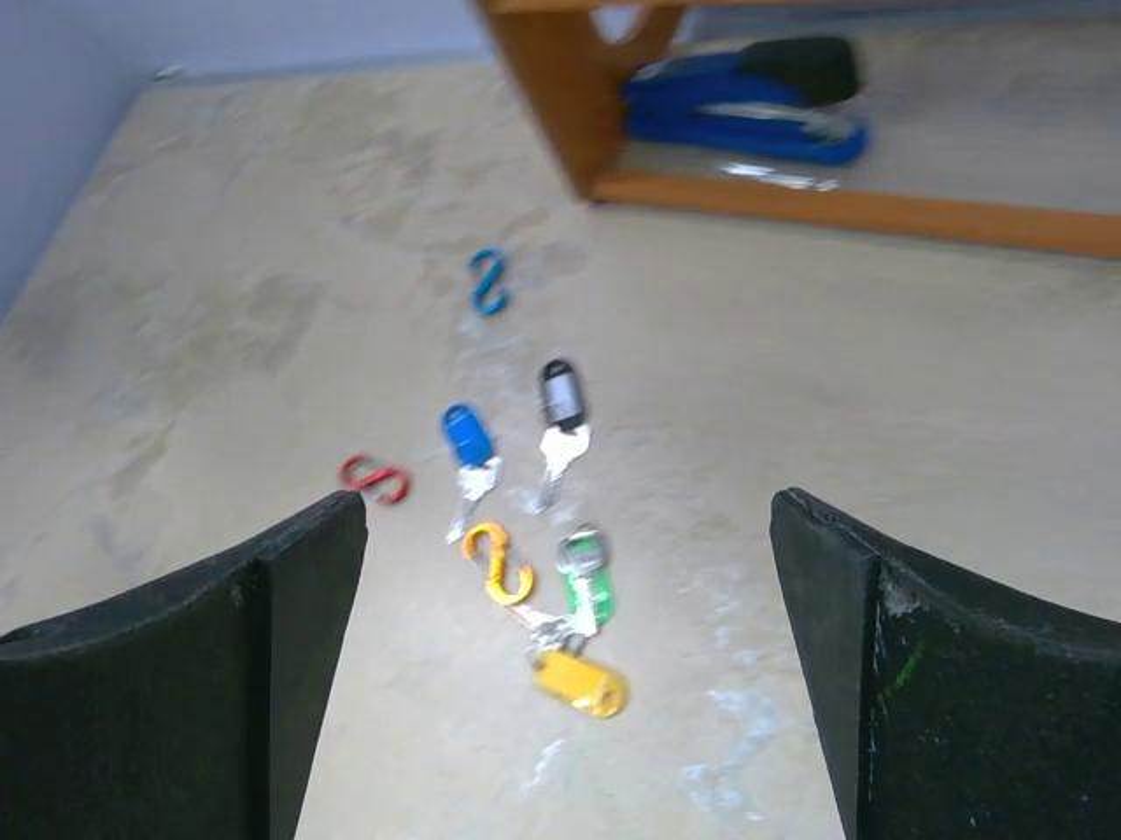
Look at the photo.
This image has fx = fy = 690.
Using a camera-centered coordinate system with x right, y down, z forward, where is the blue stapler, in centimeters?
(9.9, -19.0, 39.0)
